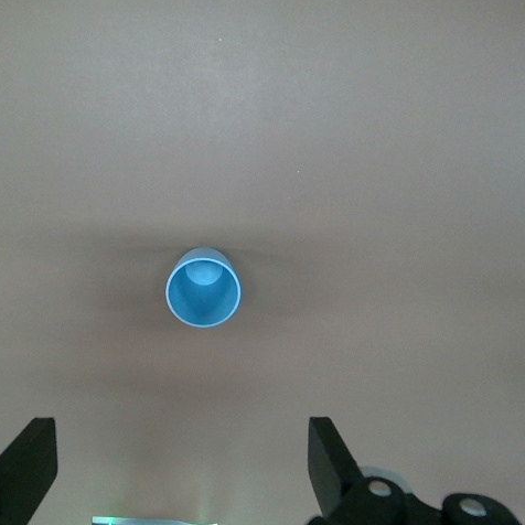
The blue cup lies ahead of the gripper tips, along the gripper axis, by 39.0 cm.
